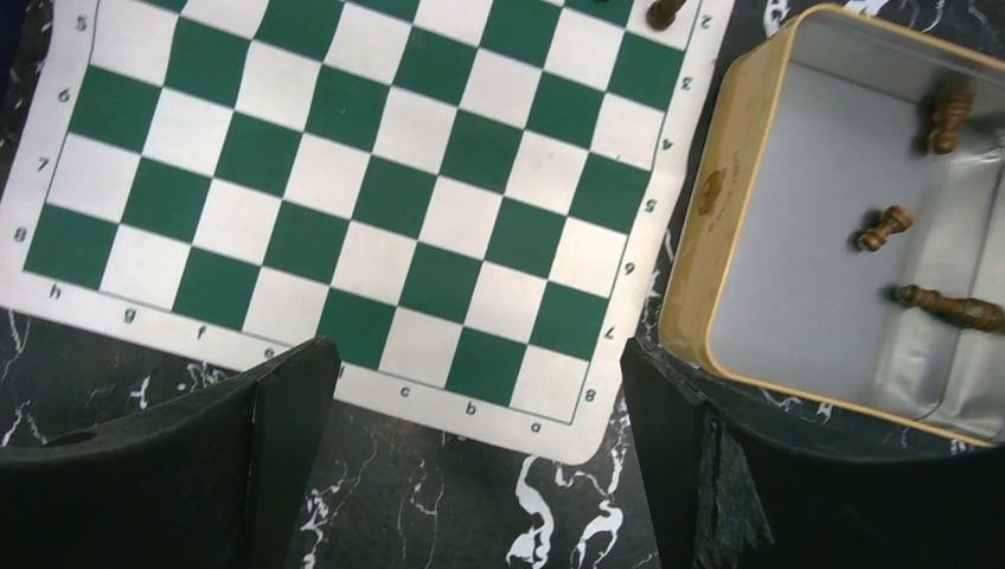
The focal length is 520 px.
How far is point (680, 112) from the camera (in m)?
0.289
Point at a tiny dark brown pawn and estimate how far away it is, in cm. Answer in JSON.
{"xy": [895, 224], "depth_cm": 28.7}
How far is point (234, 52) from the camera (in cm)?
26.5
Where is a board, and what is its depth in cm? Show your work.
Position in the image: (371, 172)
Opposite edges: (45, 63), (661, 237)
Size in pixels = √((661 - 45)² + (237 - 63)²) = 640 px
Actual size ≈ 33.3 cm
Depth = focal length × actual size / size in pixels = 520 × 33.3 / 640 = 27.1 cm
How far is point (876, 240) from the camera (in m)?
0.289
